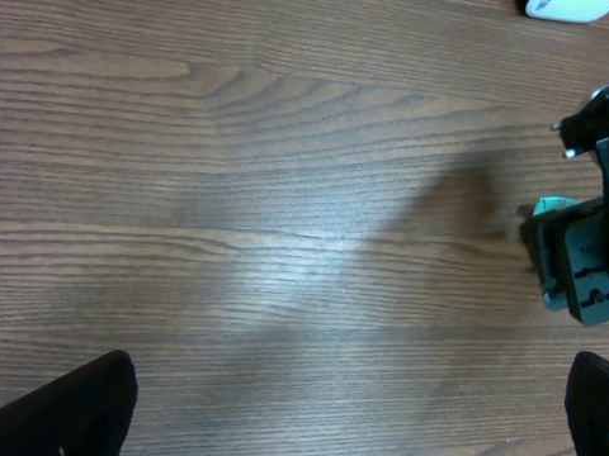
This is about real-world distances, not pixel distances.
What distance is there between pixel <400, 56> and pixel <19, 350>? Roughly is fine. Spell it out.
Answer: fourteen inches
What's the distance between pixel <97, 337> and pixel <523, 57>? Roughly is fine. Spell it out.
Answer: sixteen inches
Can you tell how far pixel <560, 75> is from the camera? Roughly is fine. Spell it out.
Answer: fourteen inches
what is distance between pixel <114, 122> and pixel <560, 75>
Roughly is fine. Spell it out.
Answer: fifteen inches
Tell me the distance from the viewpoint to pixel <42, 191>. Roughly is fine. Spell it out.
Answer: eleven inches
